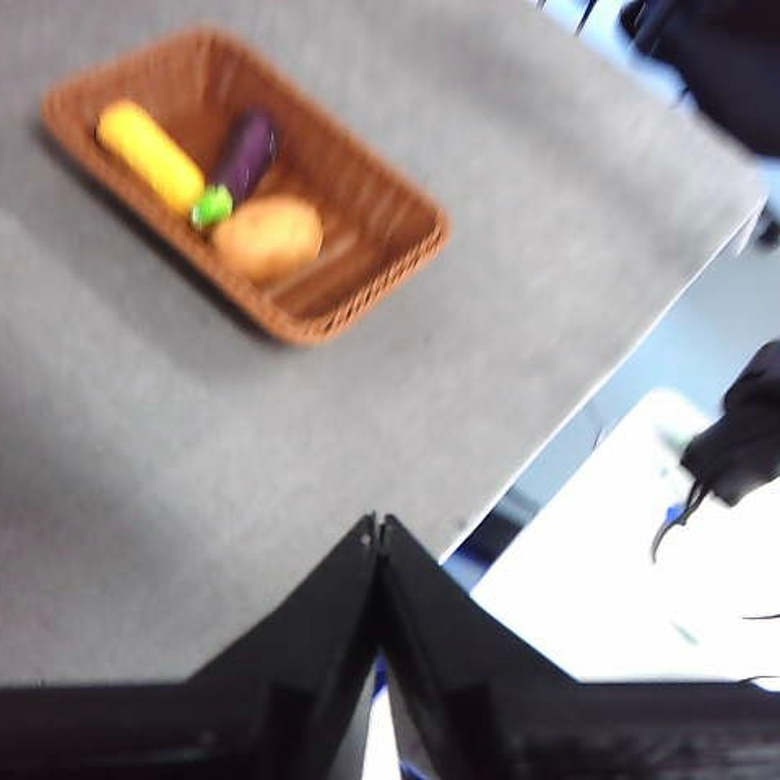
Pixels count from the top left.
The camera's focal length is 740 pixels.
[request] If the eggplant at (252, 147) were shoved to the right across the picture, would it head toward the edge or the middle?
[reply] The middle.
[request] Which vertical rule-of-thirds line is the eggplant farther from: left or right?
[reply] Right.
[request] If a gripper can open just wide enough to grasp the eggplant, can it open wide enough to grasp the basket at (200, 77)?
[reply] No.
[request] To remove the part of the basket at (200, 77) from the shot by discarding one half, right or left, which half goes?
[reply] Left.
